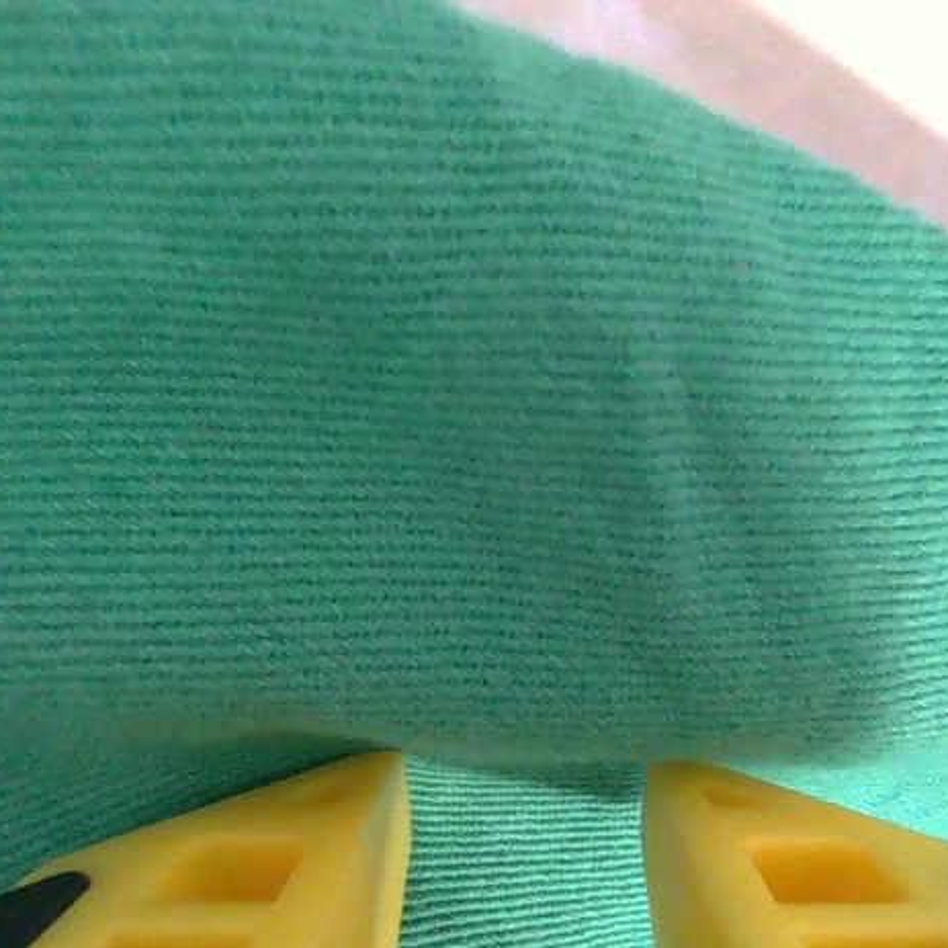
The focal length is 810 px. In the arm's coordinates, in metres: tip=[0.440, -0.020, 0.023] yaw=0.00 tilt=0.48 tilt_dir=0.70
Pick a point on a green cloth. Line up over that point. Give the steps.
Green cloth: at (494, 410)
Spot straight below the gripper: (519, 784)
Offset right in the image ≈ -0.005 m
Offset up in the image ≈ 0.044 m
Image right, in the arm's axes = (cos(yaw), sin(yaw)) = (cos(0.00), sin(0.00)) = (1.000, 0.000)
Image up, in the arm's axes = (-sin(yaw), cos(yaw)) = (0.000, 1.000)
Move = offset right * image right + offset up * image up = -0.005 * (1.000, 0.000) + 0.044 * (0.000, 1.000) = (-0.005, 0.044) m
New position = tip + move = (0.440, -0.020) + (-0.005, 0.044) = (0.435, 0.024) m
Distance to move = sqrt((-0.005)^2 + 0.044^2) = 0.044 m
Lined up to begin with (within 0.02 m)? 0.044 >= 0.02, so no
